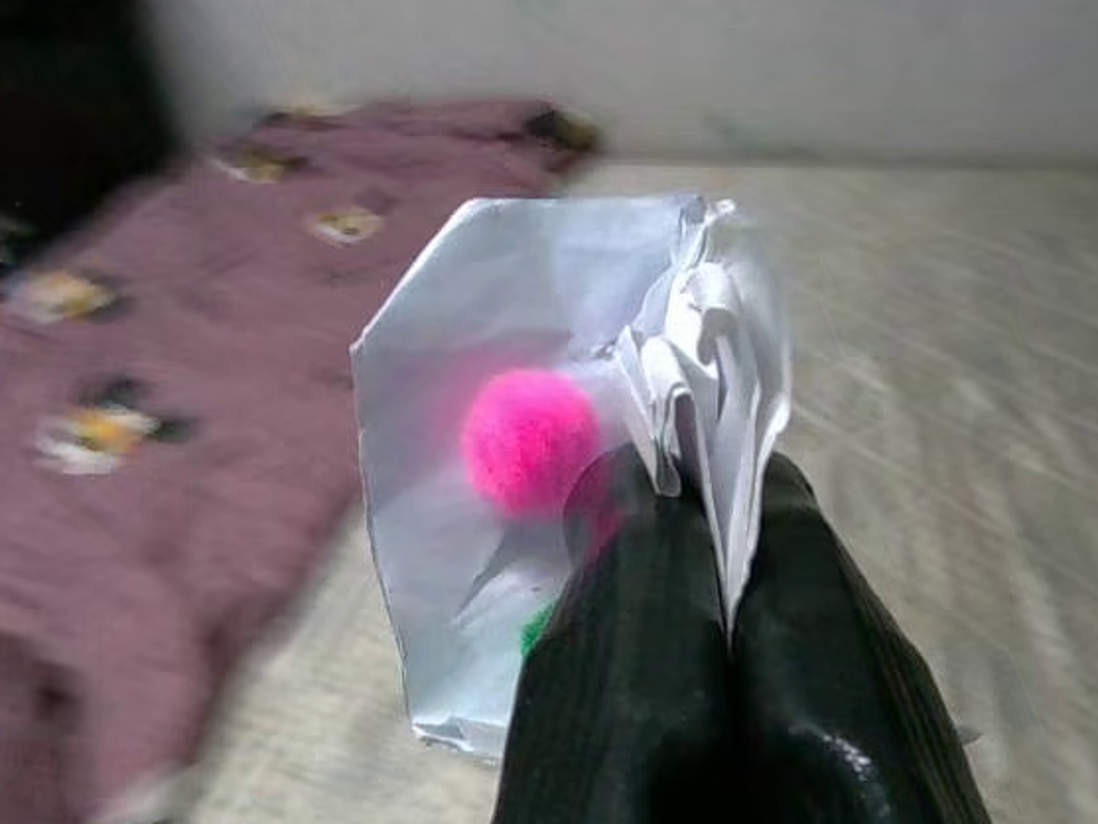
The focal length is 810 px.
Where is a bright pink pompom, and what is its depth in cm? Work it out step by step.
Pixel: (529, 438)
Opposite edges: (485, 497), (569, 377)
Size in the image = √((569 - 485)² + (497 - 377)²) = 146 px
Real size ≈ 2.0 cm
Depth = focal length · real size / size in the image = 810 · 2.0 / 146 = 11.1 cm
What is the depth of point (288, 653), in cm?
54.7
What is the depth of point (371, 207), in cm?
108.2
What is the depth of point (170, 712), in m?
0.481
